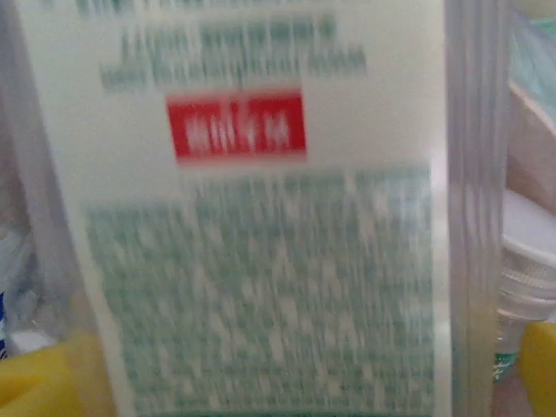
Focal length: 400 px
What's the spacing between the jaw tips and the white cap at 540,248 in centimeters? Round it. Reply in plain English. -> It measures 5 centimetres.
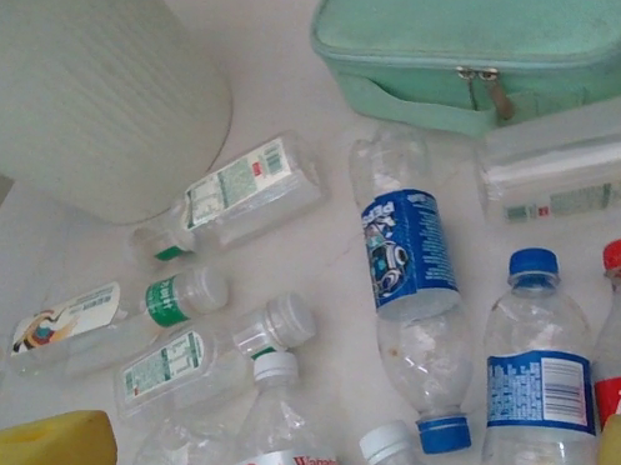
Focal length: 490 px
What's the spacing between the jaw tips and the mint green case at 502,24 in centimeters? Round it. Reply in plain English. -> It measures 32 centimetres.
